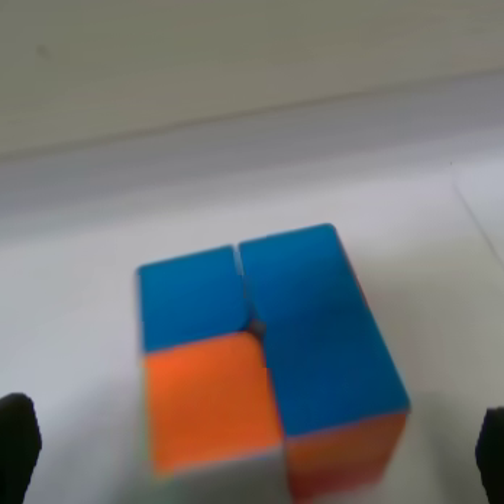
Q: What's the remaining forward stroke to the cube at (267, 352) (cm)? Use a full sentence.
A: For the fingertips to be even with the cube at (267, 352), the arm must advance 0.9 centimeters.
